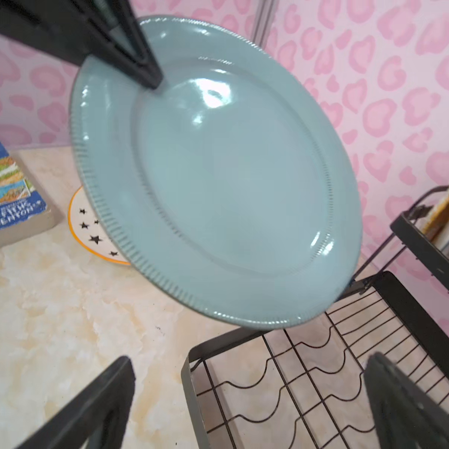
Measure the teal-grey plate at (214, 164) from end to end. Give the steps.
Actual size ≈ 16.7 cm
Opposite edges: (157, 89), (314, 316)
Apparent size = √((314 − 157)² + (316 − 89)²) = 276 px
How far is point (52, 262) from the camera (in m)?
0.364
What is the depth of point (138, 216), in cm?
12.6
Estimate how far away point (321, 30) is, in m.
0.594
